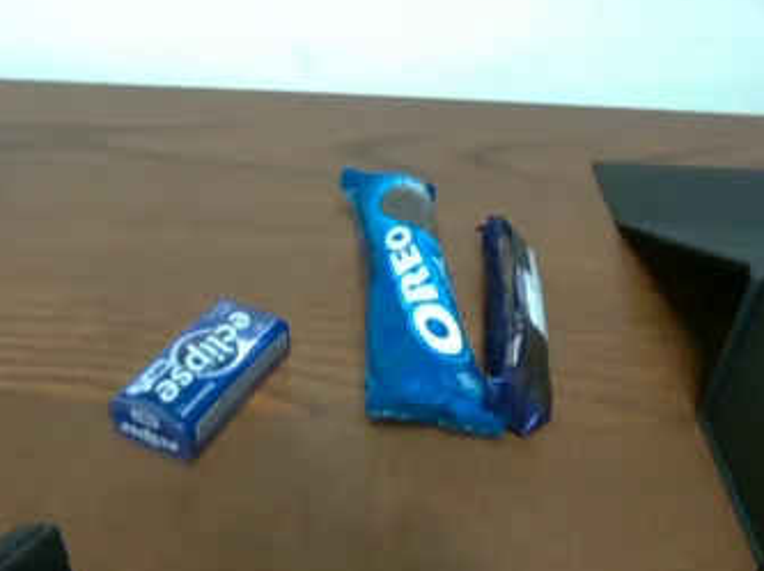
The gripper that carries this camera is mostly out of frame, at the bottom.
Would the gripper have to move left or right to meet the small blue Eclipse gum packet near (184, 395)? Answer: Left
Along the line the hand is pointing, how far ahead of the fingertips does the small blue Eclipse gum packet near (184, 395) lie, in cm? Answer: ~18.0 centimetres
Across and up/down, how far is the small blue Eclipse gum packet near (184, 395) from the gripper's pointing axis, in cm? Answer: Left by 8.9 centimetres, then down by 9.2 centimetres
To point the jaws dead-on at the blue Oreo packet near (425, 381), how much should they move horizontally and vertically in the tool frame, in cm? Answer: Right by 0.7 centimetres, then down by 8.8 centimetres
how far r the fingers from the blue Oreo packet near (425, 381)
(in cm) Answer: ~20.6 centimetres
